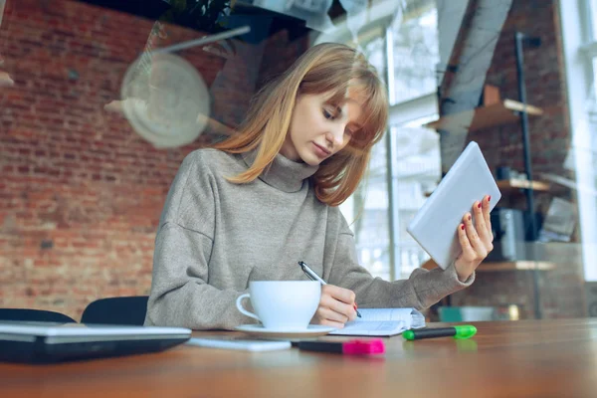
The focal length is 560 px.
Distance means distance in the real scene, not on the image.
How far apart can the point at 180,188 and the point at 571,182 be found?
108 inches

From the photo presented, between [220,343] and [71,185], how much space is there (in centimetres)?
415

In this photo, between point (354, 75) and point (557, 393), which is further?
point (354, 75)

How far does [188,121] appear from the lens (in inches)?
194

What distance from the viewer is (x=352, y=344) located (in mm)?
518

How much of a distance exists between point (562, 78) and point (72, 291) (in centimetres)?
367

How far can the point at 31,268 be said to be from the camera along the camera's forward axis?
162 inches

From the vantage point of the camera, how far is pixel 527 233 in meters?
3.31

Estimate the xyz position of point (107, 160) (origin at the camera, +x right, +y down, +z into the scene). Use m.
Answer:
(-1.54, -0.31, 4.54)

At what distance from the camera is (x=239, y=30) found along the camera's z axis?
441cm

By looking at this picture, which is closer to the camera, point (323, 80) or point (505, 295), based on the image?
point (323, 80)

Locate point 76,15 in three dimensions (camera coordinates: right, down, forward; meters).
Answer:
(-1.80, -1.49, 4.56)

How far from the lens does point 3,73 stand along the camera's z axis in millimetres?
4262

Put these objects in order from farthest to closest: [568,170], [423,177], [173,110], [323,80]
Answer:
[173,110]
[423,177]
[568,170]
[323,80]

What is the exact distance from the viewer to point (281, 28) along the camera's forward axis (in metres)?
4.55

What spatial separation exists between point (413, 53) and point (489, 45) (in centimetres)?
54

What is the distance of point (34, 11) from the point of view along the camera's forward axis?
439 cm

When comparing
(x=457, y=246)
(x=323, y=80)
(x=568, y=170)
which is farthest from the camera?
(x=568, y=170)

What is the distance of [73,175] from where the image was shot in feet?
14.3

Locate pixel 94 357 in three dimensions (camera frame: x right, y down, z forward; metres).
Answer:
(-0.16, 0.12, 0.44)

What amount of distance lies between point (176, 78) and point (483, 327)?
14.1 ft

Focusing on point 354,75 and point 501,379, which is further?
point 354,75

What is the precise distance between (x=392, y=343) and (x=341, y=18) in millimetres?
3870
